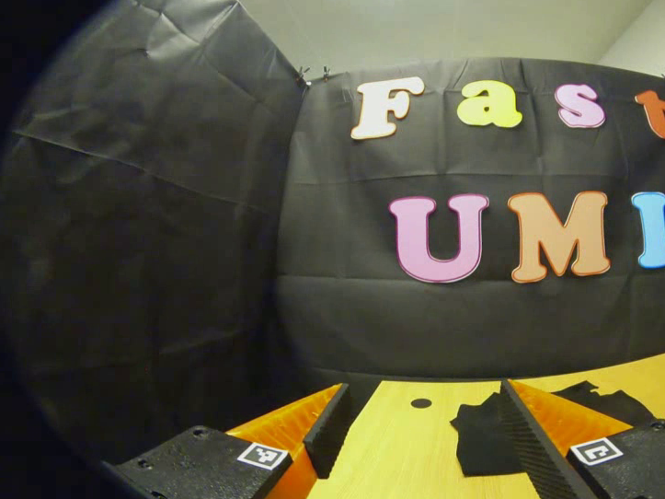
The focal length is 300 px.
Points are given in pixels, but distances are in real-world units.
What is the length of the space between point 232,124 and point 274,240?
0.472 metres

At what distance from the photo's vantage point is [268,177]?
0.985 meters

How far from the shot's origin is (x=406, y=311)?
0.825 m

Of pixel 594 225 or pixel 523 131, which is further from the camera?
pixel 523 131

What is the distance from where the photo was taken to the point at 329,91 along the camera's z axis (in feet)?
3.710

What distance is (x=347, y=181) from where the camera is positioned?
3.257 ft

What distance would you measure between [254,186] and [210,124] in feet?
0.950

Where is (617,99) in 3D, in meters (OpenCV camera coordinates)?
(0.970, -0.656, 0.533)

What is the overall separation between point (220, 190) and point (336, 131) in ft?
1.817

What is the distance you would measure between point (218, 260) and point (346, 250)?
40.6 centimetres

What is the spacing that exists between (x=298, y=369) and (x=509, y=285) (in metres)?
0.760

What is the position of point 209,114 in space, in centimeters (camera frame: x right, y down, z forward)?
(-36.1, -38.8, 65.7)

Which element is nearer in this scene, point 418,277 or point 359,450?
point 359,450

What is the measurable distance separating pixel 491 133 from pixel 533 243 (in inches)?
17.26

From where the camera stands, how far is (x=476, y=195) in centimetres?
77.7

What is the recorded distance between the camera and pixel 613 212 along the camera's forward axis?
1.828 feet

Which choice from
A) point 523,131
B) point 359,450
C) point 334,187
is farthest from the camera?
point 334,187

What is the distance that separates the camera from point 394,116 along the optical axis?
0.958 metres

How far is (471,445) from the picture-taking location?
361mm

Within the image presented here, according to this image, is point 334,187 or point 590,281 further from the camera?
point 334,187

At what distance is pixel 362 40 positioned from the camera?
4.580 ft

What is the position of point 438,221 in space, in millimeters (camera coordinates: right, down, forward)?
(313, -96, 825)

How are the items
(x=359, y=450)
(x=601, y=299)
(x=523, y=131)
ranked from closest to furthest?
1. (x=359, y=450)
2. (x=601, y=299)
3. (x=523, y=131)
